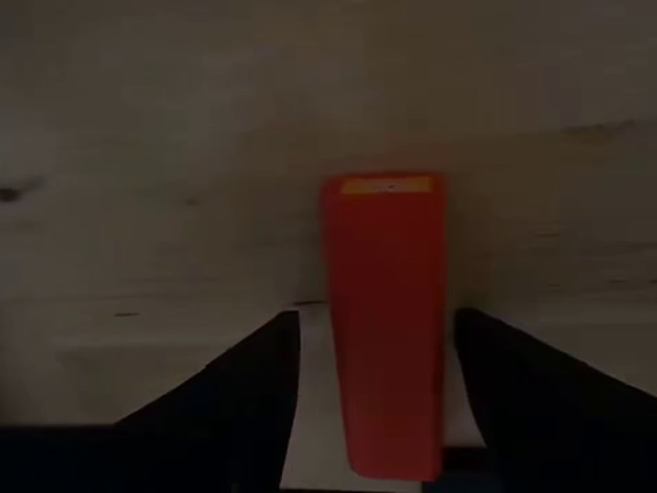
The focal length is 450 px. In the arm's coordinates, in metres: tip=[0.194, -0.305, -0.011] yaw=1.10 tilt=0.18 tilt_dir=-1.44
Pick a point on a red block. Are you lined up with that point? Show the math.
Red block: pixel (382, 207)
Spot straight below the gripper: (385, 328)
Gap right in the picture ≈ -0.001 m
Gap up in the picture ≈ 0.038 m
Picture right, in the arm's axes = (cos(yaw), sin(yaw)) = (cos(1.10), sin(1.10)) = (0.454, 0.891)
Picture up, in the arm's axes = (-sin(yaw), cos(yaw)) = (-0.891, 0.454)
Move = gap right · picture right + gap up · picture up = -0.001 · (0.454, 0.891) + 0.038 · (-0.891, 0.454) = (-0.034, 0.016) m
Target = tip + move = (0.194, -0.305) + (-0.034, 0.016) = (0.160, -0.289) m
Length of the move = √((-0.034)² + 0.016²) = 0.038 m
Lined up (within 0.02 m)? 0.038 ≥ 0.02, so no
